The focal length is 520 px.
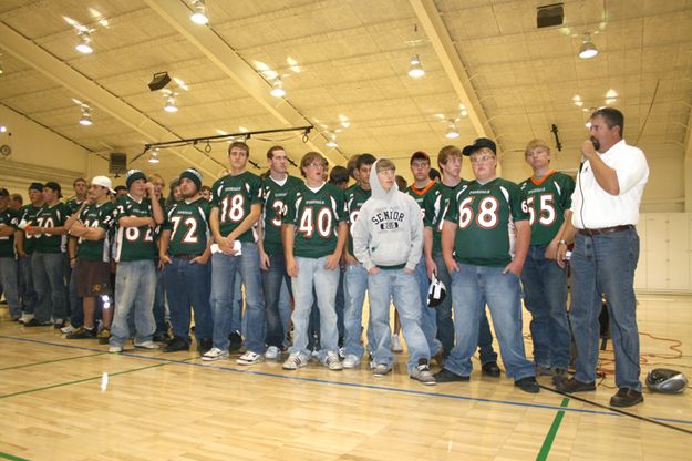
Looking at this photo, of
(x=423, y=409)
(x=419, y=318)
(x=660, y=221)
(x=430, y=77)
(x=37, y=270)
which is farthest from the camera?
(x=660, y=221)

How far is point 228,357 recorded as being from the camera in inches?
186

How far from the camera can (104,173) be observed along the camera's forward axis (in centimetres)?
1956

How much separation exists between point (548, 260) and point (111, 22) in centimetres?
1117

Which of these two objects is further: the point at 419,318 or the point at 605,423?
the point at 419,318

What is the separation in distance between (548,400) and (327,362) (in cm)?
173

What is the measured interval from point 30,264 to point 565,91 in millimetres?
11893

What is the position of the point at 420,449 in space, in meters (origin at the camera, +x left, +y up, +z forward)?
(-0.34, -1.00, 2.36)

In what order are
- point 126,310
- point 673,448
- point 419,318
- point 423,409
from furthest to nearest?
1. point 126,310
2. point 419,318
3. point 423,409
4. point 673,448

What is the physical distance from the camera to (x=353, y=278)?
4352 millimetres

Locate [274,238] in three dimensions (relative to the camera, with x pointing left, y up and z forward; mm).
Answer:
(644, -74, 4625)

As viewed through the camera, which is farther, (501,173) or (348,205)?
(501,173)

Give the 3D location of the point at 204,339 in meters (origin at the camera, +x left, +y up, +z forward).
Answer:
(1.34, -1.03, 4.89)

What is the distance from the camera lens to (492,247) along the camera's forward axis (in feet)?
11.9

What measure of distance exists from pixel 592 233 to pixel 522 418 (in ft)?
4.16

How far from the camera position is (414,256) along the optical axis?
397cm

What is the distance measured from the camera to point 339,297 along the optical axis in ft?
15.9

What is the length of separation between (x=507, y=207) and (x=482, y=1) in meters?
7.36

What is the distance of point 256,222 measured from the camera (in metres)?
4.67

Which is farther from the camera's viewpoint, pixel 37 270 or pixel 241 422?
pixel 37 270

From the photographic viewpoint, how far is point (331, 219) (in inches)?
171

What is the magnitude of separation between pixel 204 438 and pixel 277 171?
270cm

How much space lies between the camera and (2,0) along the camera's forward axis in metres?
11.5
